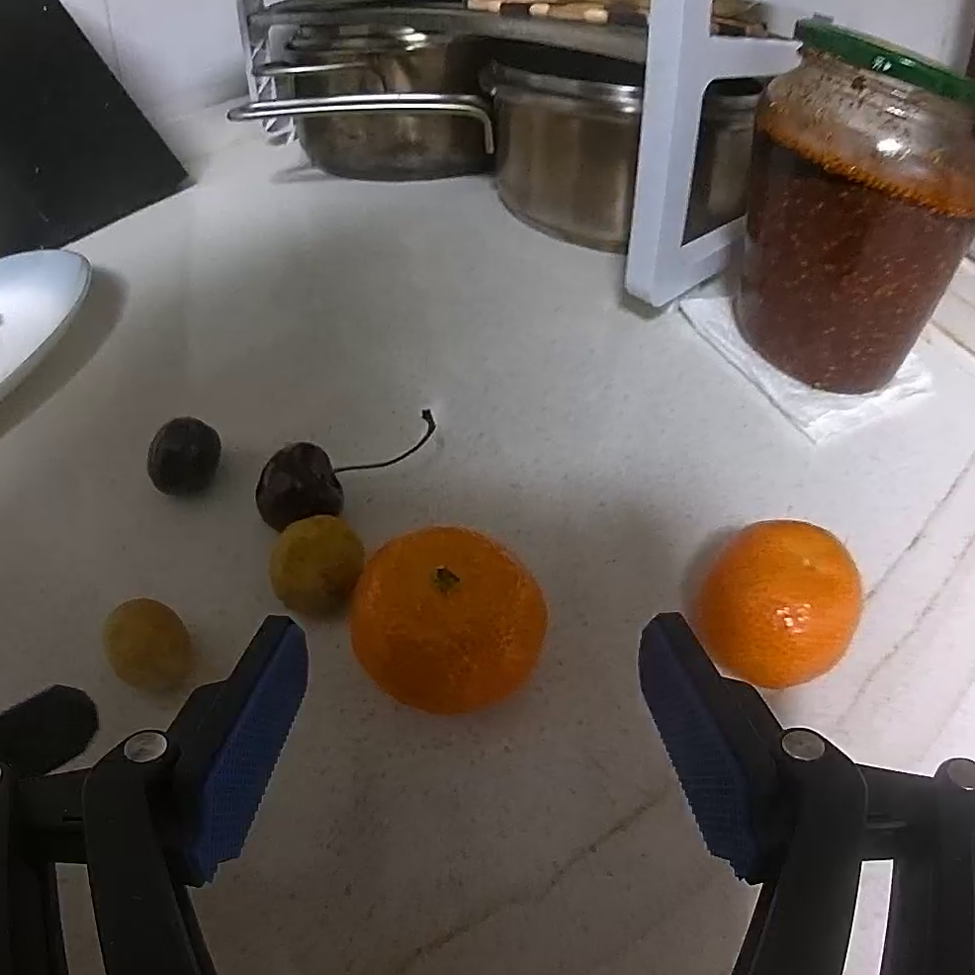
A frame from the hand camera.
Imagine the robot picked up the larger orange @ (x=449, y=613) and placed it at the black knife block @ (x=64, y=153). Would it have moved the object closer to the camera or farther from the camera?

Farther

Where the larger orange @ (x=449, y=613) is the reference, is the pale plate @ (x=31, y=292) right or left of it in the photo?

Left

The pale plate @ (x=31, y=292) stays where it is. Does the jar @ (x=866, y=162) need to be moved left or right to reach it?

Left

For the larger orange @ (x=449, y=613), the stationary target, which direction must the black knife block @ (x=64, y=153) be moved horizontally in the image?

Right

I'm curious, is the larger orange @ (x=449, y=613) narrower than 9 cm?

Yes

